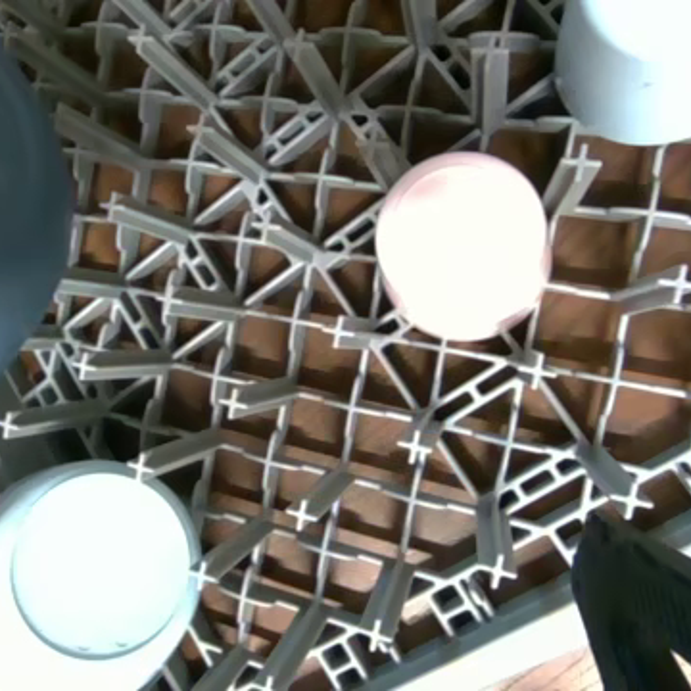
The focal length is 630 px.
Tell me the along-axis distance from the gripper's tips to the pink cup. Use centimetres. Reply in plain English. -> Approx. 14.1 centimetres.
Horizontal and vertical move so the jaws point at the pink cup, in centimetres? Reply in plain English. -> 7.0 centimetres to the right and 1.4 centimetres up, roughly.
